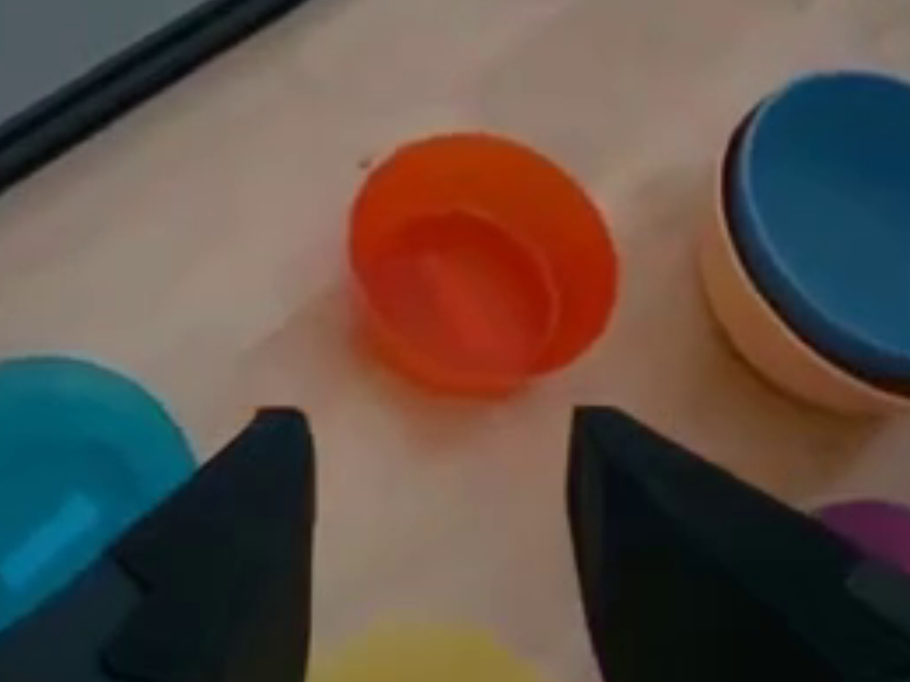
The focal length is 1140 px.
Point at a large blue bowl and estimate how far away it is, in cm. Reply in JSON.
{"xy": [894, 236], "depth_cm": 53.8}
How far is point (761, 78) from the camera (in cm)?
63.0
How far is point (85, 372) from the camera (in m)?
0.433
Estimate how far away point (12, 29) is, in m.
1.405
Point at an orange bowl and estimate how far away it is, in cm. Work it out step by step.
Pixel: (484, 257)
Endpoints: (351, 264), (614, 264)
Size in pixels = 614 - 351 = 263 px
Actual size: about 11.8 cm
Distance from the camera = focal length * actual size / size in pixels = 1140 * 11.8 / 263 = 51.1 cm
